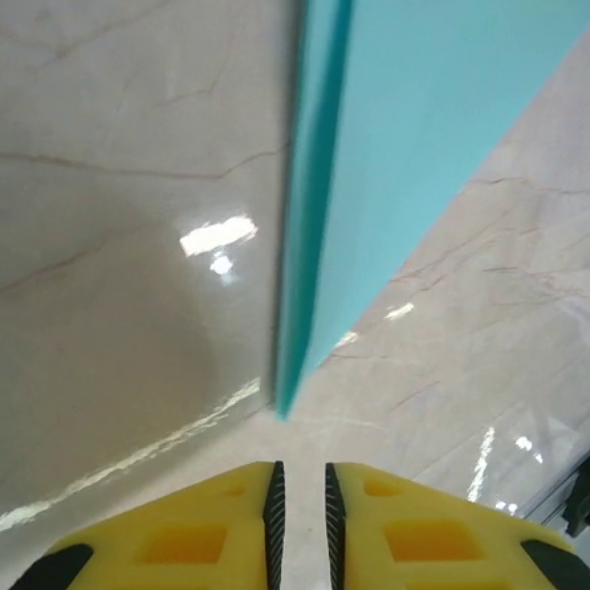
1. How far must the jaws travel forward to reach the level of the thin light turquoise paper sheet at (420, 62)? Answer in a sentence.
Projected onto the approach axis, the distance from the fingertips to the thin light turquoise paper sheet at (420, 62) comes to 1.2 inches.
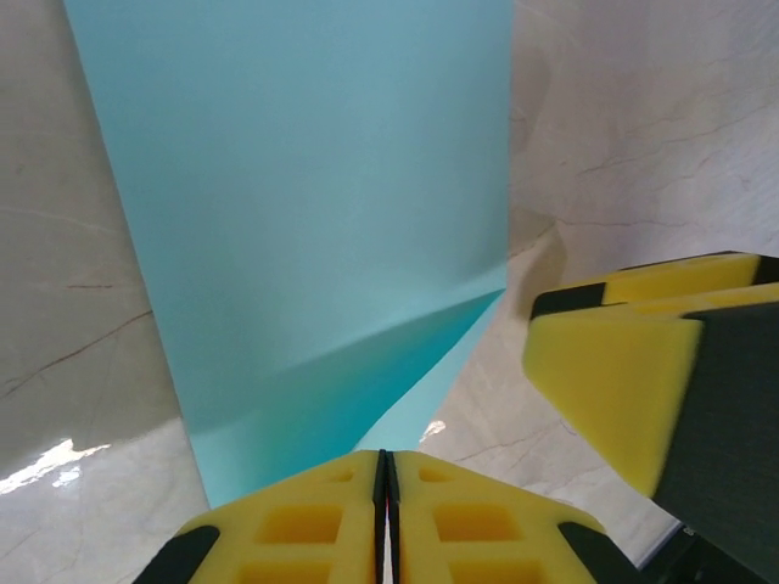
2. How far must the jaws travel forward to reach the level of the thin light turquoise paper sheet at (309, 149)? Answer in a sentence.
Projected onto the approach axis, the distance from the fingertips to the thin light turquoise paper sheet at (309, 149) comes to 1.4 inches.
